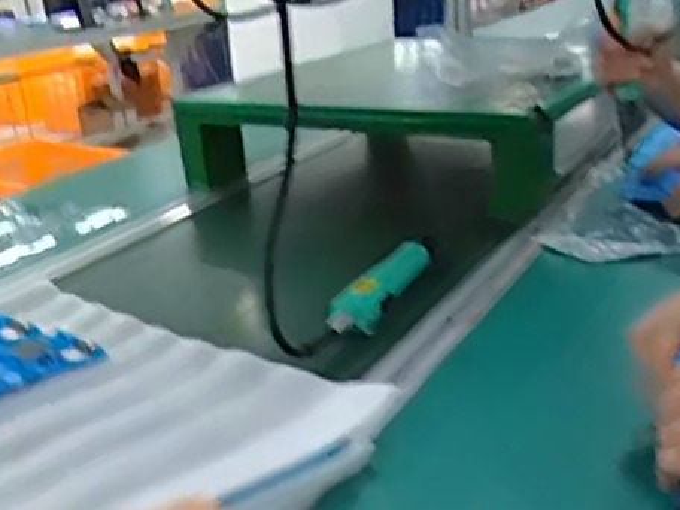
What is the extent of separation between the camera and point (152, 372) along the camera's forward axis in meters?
0.654

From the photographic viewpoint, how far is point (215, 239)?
1157 millimetres

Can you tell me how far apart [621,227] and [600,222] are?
0.82 inches

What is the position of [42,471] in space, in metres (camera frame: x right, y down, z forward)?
(-0.182, 0.133, 0.540)

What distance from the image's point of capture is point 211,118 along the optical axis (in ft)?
3.703

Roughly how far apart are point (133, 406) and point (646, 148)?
83.4 cm

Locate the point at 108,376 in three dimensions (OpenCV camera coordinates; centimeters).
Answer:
(-17.1, 9.0, 65.2)

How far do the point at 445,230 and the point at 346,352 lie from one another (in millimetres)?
1012

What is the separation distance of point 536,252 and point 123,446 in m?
0.472

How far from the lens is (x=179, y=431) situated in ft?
1.888

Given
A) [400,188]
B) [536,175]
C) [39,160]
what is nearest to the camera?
[536,175]

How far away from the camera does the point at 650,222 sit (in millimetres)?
896

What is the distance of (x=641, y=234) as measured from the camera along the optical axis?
2.902ft

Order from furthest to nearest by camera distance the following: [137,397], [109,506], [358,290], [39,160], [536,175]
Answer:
[39,160]
[536,175]
[358,290]
[137,397]
[109,506]

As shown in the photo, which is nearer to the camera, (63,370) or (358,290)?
(63,370)

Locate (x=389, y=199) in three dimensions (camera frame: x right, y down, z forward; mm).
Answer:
(93, -104, 1653)

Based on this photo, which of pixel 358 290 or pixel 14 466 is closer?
pixel 14 466

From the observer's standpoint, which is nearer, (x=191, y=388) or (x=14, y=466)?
(x=14, y=466)

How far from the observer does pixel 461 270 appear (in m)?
0.849

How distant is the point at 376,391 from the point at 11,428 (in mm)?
245

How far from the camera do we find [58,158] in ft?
9.138

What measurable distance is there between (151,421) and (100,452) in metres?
0.045

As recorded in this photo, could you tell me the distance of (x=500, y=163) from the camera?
3.195 feet
